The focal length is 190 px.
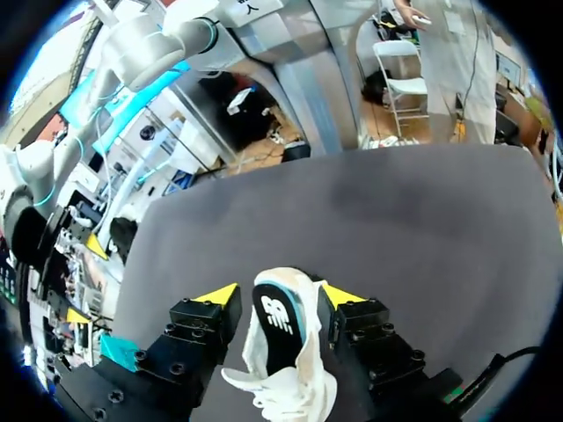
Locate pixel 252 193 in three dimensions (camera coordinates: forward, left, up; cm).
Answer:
(47.9, 7.3, 5.6)

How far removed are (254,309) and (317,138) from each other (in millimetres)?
699

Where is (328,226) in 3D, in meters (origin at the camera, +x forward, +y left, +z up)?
(0.339, -0.090, -0.021)

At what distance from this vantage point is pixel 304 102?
58.0cm

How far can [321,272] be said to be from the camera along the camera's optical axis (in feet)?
0.988

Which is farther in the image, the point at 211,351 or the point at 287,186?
the point at 287,186

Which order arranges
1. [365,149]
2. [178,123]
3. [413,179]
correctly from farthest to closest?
1. [178,123]
2. [365,149]
3. [413,179]

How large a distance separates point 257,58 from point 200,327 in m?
0.641

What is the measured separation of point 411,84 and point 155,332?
2.091 metres

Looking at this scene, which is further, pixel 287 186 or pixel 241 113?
pixel 241 113

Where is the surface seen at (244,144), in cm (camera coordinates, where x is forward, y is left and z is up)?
(214.1, 42.9, 86.5)

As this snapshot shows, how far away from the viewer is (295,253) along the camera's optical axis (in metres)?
0.341

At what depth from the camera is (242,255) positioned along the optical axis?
0.391 m

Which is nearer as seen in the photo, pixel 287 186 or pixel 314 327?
pixel 314 327

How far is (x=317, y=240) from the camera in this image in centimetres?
33.5

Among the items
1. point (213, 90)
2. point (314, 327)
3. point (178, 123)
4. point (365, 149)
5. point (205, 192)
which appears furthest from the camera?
point (178, 123)

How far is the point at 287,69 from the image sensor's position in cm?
47.6

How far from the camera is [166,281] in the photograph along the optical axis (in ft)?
1.519

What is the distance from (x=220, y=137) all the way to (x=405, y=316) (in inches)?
79.28

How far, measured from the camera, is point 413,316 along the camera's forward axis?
19.4 centimetres

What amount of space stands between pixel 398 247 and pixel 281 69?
627 mm

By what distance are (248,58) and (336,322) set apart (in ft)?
2.054

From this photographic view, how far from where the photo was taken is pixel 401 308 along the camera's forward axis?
0.691 ft
